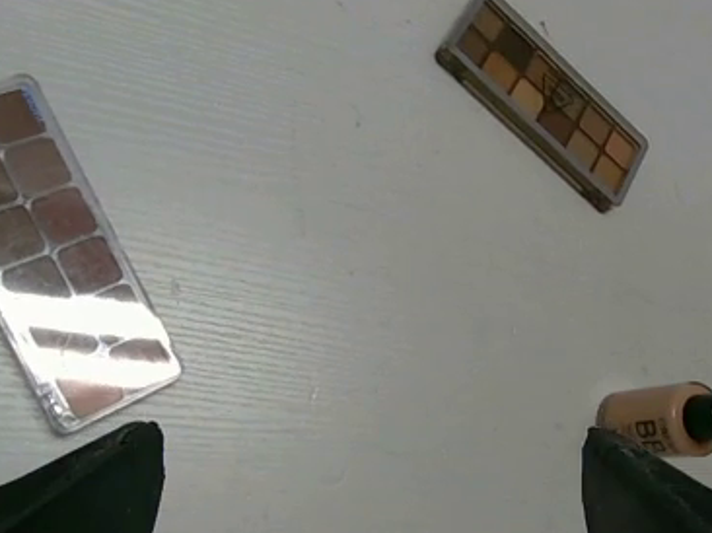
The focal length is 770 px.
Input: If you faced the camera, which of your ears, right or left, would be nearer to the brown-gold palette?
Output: left
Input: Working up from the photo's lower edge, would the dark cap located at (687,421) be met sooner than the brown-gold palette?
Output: yes
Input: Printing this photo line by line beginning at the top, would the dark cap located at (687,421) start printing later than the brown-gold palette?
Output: yes
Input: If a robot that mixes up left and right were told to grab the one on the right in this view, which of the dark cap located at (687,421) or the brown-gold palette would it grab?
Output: the brown-gold palette
